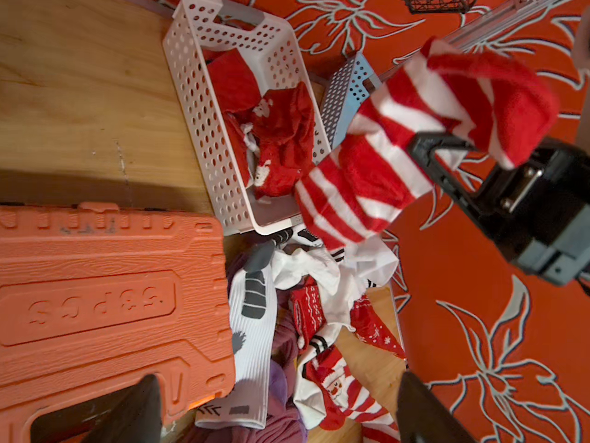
Find which of the surface at [345, 389] and the red-and-white striped sock at pixel [375, 174] lies farther from the camera.
surface at [345, 389]
What depth would a depth sensor at the camera report for the surface at [294, 376], in centimeters? Number only.
43.5
What distance separates the surface at [345, 389] from the red-and-white striped sock at pixel [375, 174], in centimeters? Number only.
39.1
I need to know which of the surface at [465, 415] and the surface at [70, 1] is farther from the camera.
surface at [465, 415]
Find the distance between the surface at [465, 415] and the surface at [294, 376]. I need it in centimeters. Number only.
52.6
Determine whether the surface at [558, 94] is located at a distance greater than 31 centimetres from the camera.
Yes
What depth does the camera see the surface at [424, 297] at, in centimeters? Number only.
78.1
For this image, determine the depth of the surface at [331, 115]. I need it in centimeters. Number only.
60.4
